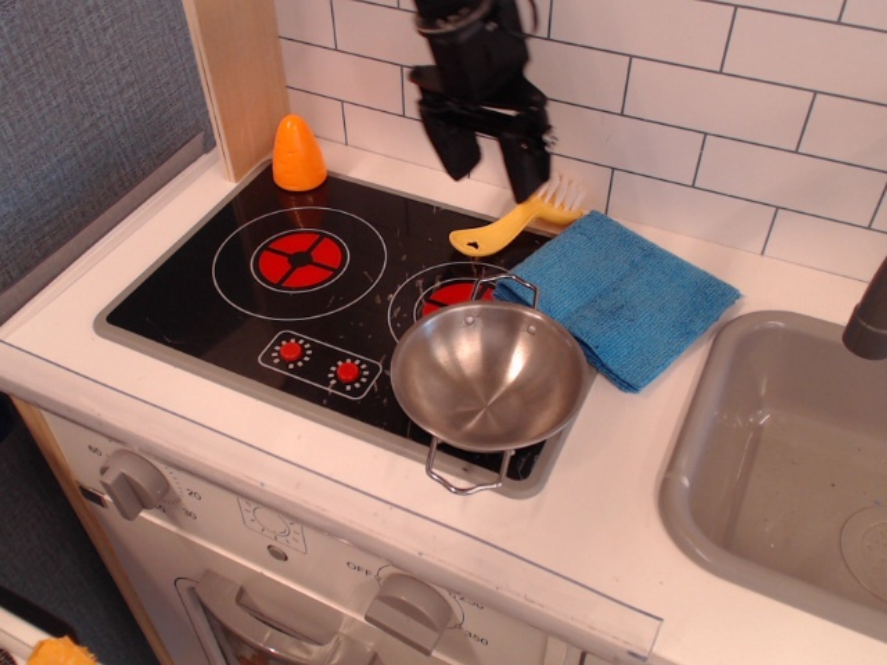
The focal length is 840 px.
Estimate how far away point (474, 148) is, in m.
0.53
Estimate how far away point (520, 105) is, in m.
0.44
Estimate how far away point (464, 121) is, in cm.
48.8
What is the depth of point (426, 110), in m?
0.49
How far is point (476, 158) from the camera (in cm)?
53.1
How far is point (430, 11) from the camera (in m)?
0.43
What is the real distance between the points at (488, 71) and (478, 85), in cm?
1.0
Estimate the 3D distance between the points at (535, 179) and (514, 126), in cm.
4.2
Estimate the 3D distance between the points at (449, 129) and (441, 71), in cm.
5.1
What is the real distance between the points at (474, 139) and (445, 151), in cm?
2.5
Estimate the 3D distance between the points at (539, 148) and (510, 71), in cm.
4.8
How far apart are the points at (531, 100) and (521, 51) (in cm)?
4.2
